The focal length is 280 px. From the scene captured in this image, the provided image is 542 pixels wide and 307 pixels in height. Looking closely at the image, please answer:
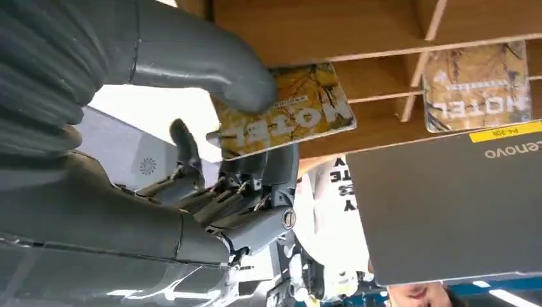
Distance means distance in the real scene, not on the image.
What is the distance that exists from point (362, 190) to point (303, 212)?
63.6 centimetres

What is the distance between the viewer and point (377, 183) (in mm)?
341

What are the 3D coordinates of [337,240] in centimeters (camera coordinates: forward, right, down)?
(92.6, 22.0, 28.4)

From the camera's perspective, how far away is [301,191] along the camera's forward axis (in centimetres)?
97.7

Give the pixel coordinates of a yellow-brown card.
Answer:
(285, 108)

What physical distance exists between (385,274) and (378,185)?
0.334 feet

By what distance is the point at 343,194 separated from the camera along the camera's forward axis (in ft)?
3.140

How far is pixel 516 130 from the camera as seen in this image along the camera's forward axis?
13.29 inches

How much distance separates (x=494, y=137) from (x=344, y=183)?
25.09 inches

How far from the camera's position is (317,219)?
3.097 feet

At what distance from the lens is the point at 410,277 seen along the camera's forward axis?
0.290 meters

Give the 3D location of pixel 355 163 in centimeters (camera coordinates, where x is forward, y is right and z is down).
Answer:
(35.7, 10.8, 1.0)

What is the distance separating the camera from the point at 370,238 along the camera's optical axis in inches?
12.37

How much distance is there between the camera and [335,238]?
0.927m
